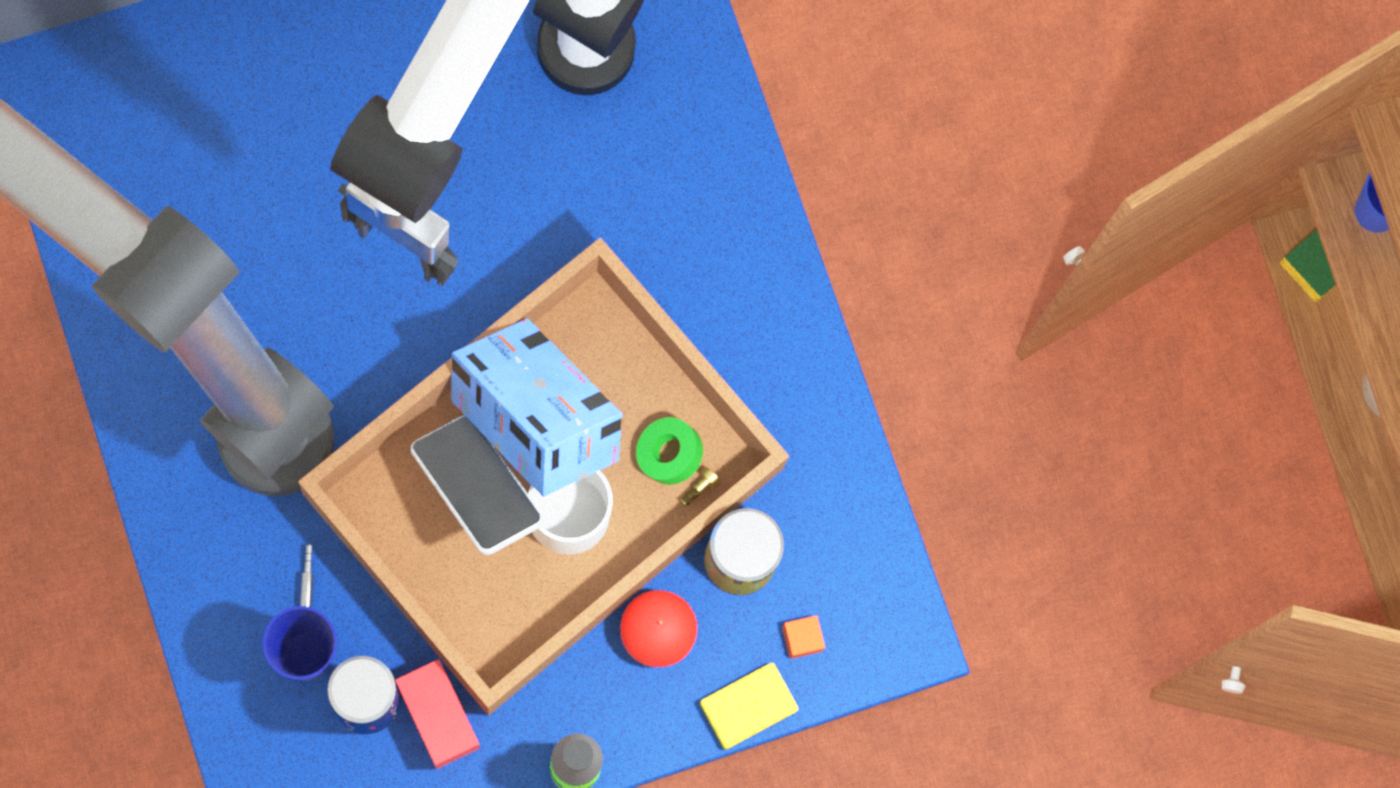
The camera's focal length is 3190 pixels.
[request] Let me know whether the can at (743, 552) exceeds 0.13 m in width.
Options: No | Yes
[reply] No
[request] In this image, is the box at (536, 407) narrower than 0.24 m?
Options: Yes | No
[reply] Yes
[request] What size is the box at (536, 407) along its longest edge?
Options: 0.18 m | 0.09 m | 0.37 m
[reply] 0.18 m
